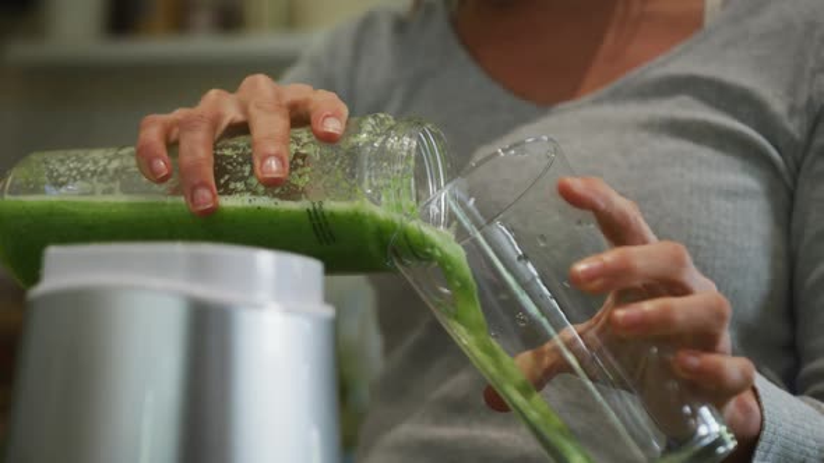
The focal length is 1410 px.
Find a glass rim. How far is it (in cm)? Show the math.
Location: (483, 162)
Edges: (419, 216), (557, 144)
Apparent size = sqrt((557 - 419)^2 + (216 - 144)^2) = 156 px
Actual size ≈ 6.0 cm
Depth = focal length * actual size / apparent size = 1410 * 6.0 / 156 = 54.2 cm
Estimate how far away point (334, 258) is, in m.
0.547
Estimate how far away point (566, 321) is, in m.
0.515
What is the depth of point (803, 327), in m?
0.691
